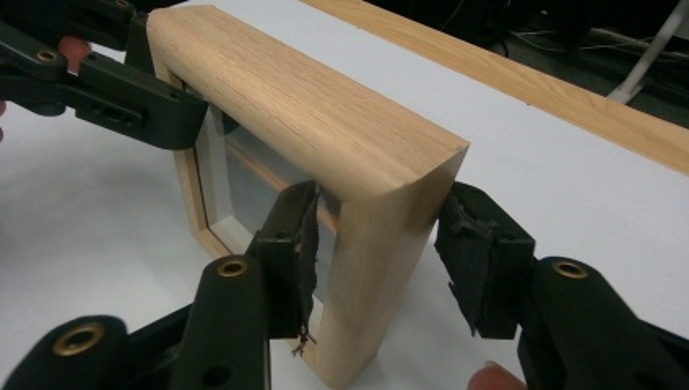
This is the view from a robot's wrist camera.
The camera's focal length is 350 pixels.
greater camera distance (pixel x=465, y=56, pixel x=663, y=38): pixel x=663, y=38
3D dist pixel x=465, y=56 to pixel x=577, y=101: 4.8 inches
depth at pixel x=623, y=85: 52.7 inches
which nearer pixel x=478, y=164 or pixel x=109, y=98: pixel x=109, y=98
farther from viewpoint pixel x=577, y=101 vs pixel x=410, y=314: pixel x=577, y=101
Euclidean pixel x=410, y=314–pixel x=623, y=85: 64.0 inches
